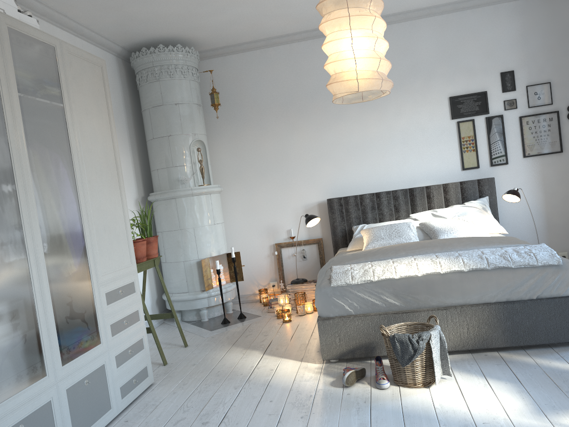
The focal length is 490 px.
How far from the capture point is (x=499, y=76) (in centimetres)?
496

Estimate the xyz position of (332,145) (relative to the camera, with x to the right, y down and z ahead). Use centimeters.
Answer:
(51, -83, 530)

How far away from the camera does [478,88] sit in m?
5.00

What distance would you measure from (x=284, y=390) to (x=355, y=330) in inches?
23.8

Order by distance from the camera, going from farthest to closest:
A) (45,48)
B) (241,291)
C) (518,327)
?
1. (241,291)
2. (45,48)
3. (518,327)

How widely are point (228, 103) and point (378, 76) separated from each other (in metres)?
3.33

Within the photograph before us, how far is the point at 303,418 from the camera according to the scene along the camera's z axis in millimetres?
2537

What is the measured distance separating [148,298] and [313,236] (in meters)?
1.85

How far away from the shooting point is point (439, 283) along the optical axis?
10.1 ft

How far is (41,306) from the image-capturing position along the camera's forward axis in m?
2.34

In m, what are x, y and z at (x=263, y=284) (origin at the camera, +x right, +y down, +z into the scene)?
(-0.23, 0.70, 5.55)

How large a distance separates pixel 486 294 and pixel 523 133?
2624mm

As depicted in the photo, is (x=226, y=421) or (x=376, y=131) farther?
(x=376, y=131)

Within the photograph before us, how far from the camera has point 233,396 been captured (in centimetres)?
293

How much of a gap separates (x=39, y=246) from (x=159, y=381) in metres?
1.42

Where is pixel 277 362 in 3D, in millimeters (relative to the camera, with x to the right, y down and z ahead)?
(-48, 974, 3438)

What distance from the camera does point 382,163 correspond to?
5.23m

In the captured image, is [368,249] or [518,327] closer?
[518,327]

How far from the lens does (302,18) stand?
477 centimetres

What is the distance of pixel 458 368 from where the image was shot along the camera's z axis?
2.90 m

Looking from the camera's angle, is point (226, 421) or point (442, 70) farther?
point (442, 70)

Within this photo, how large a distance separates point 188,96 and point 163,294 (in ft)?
6.70

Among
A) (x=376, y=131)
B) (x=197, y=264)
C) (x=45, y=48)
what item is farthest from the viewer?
(x=376, y=131)
